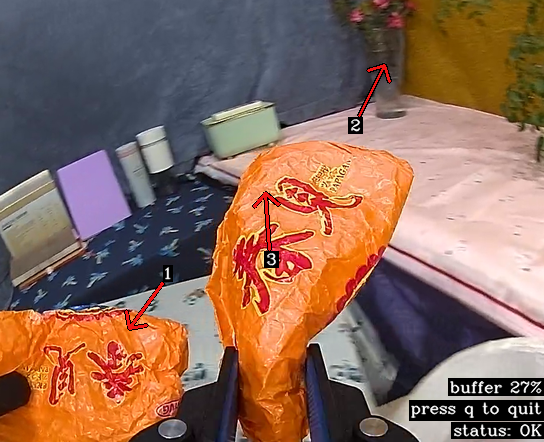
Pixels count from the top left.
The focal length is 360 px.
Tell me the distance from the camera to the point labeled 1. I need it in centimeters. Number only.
17.2
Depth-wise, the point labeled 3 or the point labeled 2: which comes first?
point labeled 3
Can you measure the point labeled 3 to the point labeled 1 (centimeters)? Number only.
10.0
